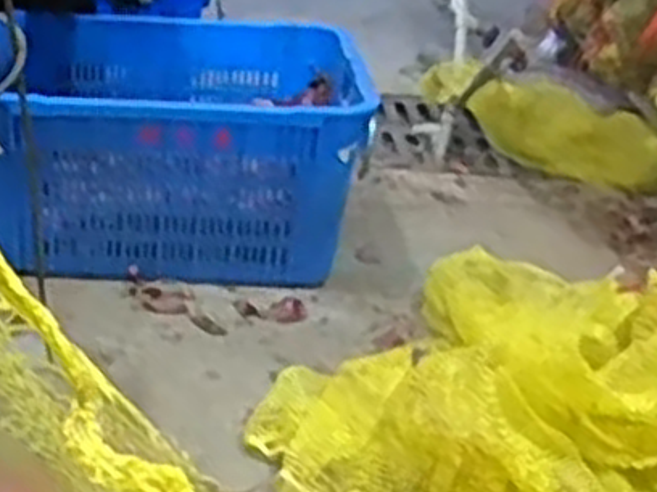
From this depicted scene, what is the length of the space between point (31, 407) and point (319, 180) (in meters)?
1.243

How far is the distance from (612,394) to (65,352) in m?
1.109

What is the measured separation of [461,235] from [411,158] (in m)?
0.374

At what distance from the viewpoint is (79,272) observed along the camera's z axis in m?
1.752

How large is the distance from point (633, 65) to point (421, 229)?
23.97 inches

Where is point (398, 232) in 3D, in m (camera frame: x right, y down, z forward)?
(0.122, -0.024, 2.129)

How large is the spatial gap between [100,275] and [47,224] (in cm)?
12.0

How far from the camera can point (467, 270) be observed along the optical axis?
184.5 cm

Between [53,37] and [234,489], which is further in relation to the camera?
[53,37]

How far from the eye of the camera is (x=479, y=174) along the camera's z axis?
244.5 centimetres

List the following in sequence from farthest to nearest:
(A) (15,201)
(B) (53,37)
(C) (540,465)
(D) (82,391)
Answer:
(B) (53,37) > (A) (15,201) > (C) (540,465) > (D) (82,391)

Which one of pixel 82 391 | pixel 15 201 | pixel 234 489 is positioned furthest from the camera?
pixel 15 201

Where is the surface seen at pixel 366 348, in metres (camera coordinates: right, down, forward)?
(0.052, 0.150, 1.718)

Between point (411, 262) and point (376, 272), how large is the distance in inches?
3.15

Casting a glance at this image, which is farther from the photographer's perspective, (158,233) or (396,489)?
(158,233)

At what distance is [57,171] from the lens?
167.0cm

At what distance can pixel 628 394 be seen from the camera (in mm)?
1490

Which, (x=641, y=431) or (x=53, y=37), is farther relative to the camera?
(x=53, y=37)

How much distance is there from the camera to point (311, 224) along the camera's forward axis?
1.809m

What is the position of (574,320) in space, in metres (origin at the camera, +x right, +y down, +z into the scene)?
(0.319, 0.099, 1.600)

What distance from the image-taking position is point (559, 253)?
84.24 inches

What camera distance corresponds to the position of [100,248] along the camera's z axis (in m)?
1.745

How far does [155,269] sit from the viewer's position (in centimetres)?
178.3
